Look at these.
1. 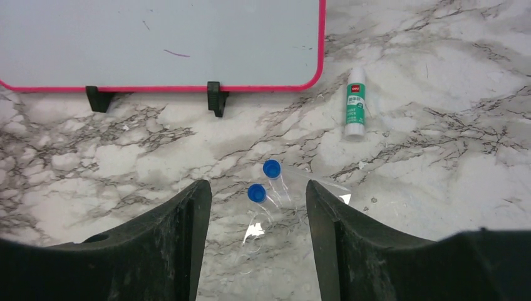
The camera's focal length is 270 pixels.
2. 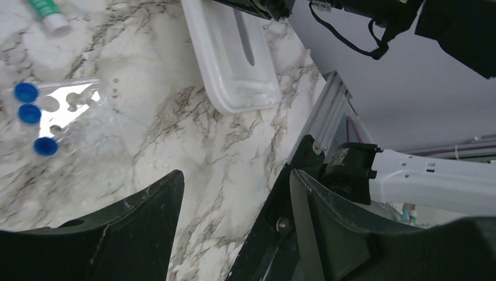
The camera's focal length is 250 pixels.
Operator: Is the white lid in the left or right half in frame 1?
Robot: Right
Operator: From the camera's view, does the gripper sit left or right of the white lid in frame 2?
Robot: Right
